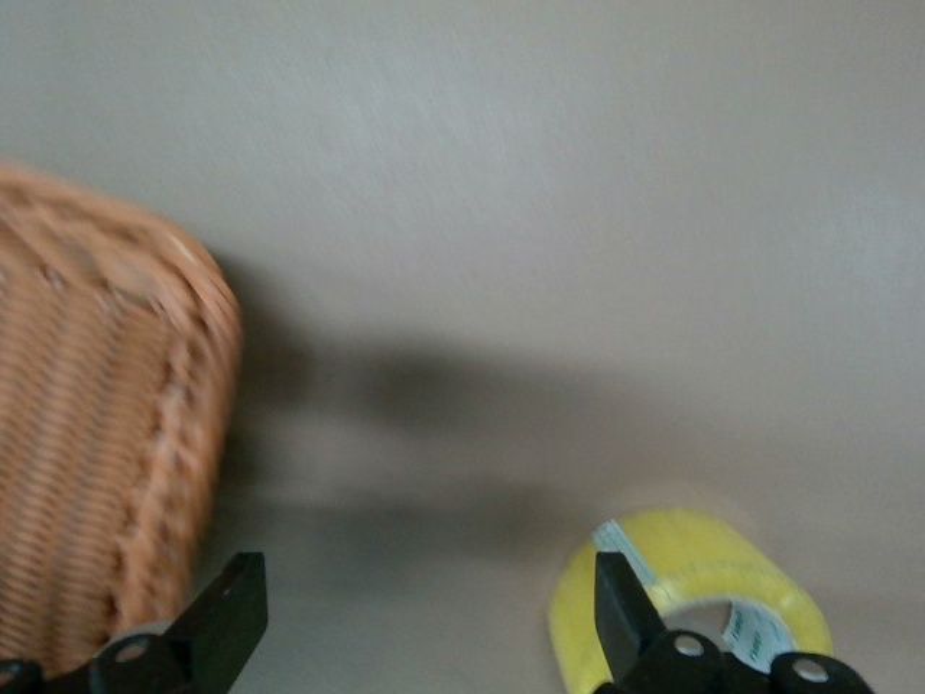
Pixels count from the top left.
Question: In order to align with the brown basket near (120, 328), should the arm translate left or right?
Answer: Going by the photo, left.

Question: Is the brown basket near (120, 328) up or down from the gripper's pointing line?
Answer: The gripper should go up.

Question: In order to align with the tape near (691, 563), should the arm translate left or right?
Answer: Going by the photo, right.

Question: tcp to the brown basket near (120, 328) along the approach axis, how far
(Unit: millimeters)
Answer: The brown basket near (120, 328) is 57 mm ahead.

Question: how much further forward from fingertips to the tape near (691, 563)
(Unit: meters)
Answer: About 0.056 m, forward only.

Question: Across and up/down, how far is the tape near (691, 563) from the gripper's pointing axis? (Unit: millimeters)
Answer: Shift 100 mm to the right and 27 mm down.

